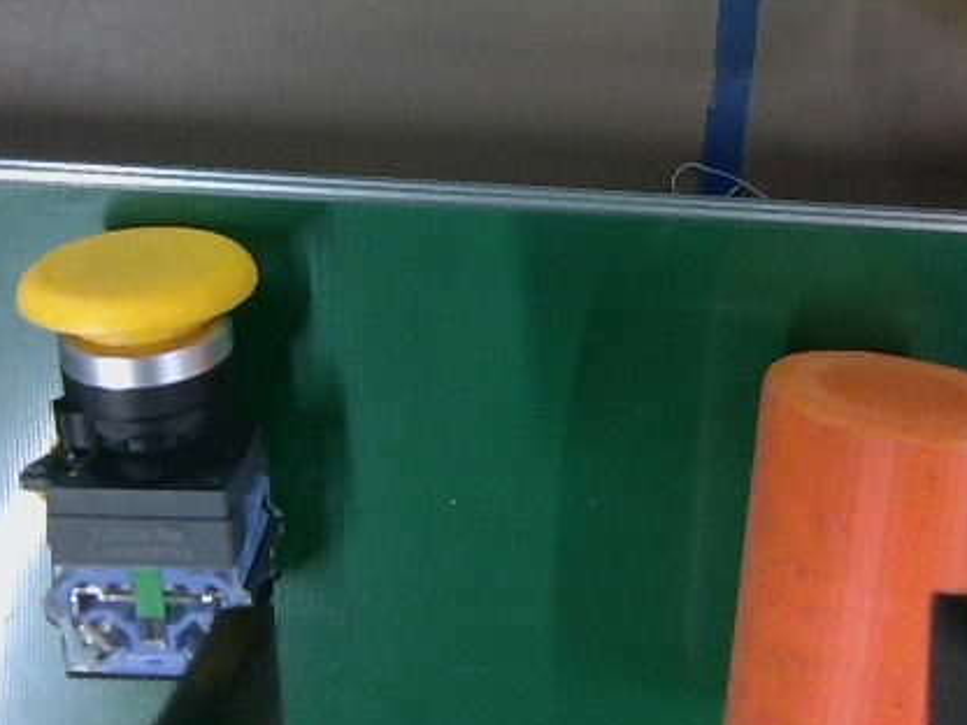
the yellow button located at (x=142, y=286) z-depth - 18.1 cm
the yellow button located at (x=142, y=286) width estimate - 3.9 cm
